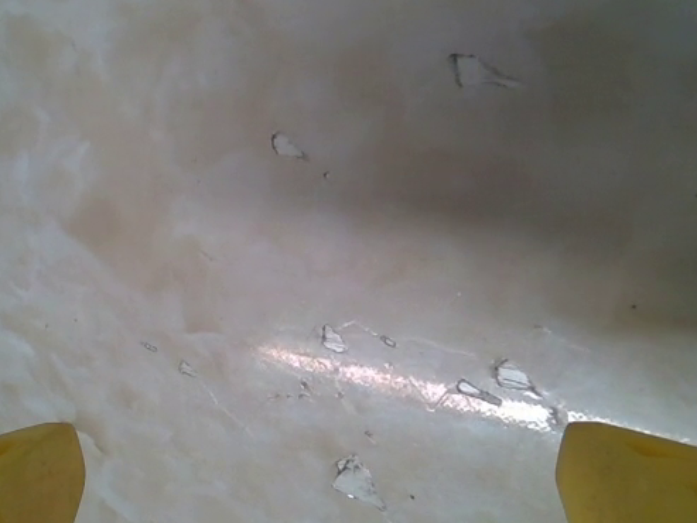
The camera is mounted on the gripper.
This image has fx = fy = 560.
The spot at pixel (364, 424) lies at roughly 157 mm from the camera.
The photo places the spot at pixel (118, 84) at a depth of 167 mm.
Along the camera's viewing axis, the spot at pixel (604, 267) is 124 mm out.
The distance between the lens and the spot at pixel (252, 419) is 172 mm.
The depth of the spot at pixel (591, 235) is 124 mm.
